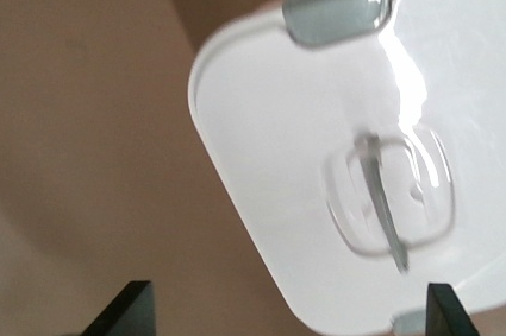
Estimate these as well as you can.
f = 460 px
> Is the box at (375, 142) still farther away than 9.5cm along the line the tool tip is pointing? Return JSON.
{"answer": true}
> Is the box at (375, 142) leftward or rightward of the gripper? Return JSON.
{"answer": "right"}
